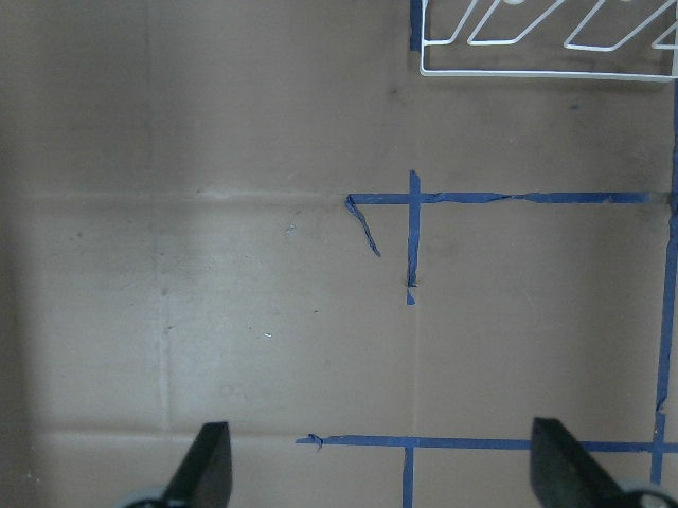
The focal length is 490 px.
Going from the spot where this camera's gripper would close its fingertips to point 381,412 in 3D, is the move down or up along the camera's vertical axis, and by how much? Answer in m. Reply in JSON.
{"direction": "down", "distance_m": 0.099}

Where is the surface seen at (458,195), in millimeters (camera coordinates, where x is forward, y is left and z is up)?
(461, -109, 55)

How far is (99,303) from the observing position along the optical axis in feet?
1.618

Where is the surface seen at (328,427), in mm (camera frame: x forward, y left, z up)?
(491, 12, -173)

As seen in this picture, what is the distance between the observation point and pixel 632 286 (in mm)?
460

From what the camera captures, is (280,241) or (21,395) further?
(21,395)

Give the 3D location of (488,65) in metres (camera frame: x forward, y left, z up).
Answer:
(0.448, -0.134, 0.172)

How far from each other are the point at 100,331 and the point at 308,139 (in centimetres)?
28.5

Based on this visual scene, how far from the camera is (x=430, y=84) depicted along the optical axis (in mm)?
453

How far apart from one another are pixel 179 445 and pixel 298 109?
1.169 ft

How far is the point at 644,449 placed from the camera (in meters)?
0.473

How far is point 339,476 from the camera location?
1.626 ft

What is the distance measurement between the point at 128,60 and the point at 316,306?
295mm

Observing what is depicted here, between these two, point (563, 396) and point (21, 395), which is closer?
point (563, 396)

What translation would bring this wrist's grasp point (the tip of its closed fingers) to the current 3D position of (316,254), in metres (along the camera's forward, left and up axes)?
(0.315, 0.036, 0.057)

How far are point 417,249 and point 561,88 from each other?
195 mm

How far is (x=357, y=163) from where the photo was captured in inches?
18.27

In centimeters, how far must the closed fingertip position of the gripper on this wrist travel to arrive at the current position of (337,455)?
36.4

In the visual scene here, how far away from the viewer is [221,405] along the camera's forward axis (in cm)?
49.6

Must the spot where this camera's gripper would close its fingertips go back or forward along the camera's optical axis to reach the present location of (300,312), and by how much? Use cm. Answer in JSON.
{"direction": "forward", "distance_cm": 32.1}

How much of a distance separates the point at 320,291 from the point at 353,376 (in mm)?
90

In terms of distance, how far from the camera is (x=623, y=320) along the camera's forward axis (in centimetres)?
46.3

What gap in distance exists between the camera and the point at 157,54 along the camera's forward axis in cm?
46.5

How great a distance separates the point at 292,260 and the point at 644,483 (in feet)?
1.327

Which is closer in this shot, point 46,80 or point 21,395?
point 46,80
